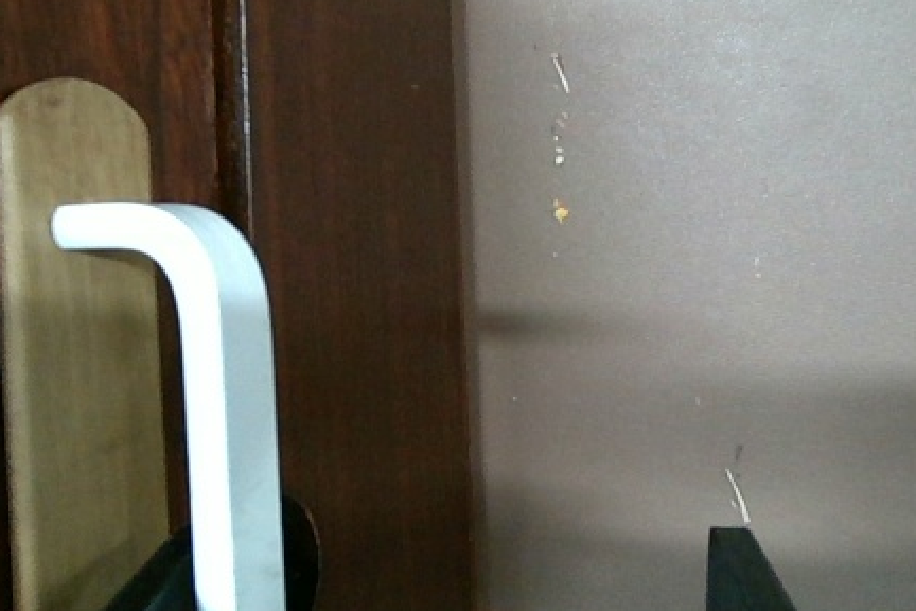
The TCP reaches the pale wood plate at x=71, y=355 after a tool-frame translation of 62 mm to the left, 46 mm up and 29 mm back.
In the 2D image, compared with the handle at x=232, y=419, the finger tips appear lower.
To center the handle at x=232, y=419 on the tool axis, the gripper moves 33 mm to the left and 38 mm up.
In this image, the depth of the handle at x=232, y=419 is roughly 122 mm.
